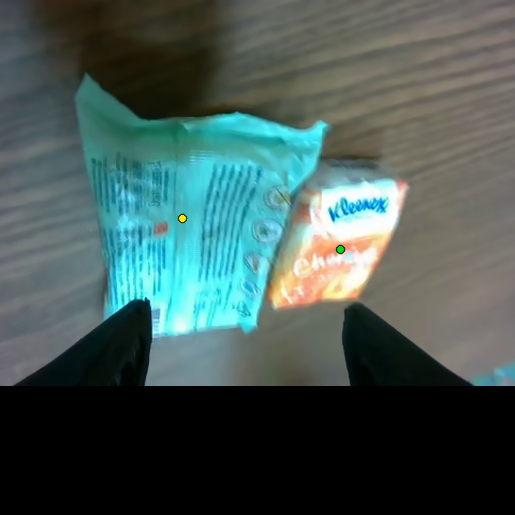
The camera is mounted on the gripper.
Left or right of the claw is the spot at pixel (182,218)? Left.
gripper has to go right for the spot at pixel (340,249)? Yes.
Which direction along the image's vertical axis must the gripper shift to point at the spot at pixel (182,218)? Up.
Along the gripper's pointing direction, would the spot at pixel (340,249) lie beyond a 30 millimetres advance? Yes.
